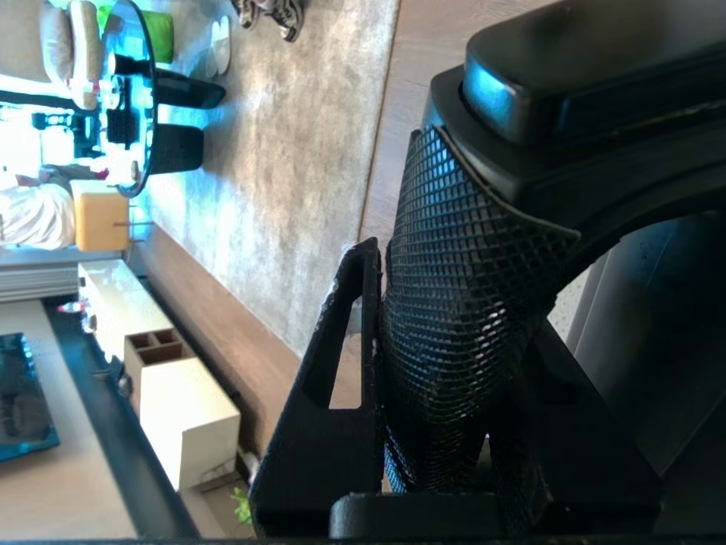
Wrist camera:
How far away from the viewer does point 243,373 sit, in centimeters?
Close to 275.6 centimeters.
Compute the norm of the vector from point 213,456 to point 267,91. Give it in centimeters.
Roughly 187.4 centimeters in a straight line.
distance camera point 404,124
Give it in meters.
It's about 1.621 meters away.
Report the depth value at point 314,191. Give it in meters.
2.058 meters.
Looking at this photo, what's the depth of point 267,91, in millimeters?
I'd estimate 2256 millimeters.
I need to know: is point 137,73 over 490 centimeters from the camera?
no
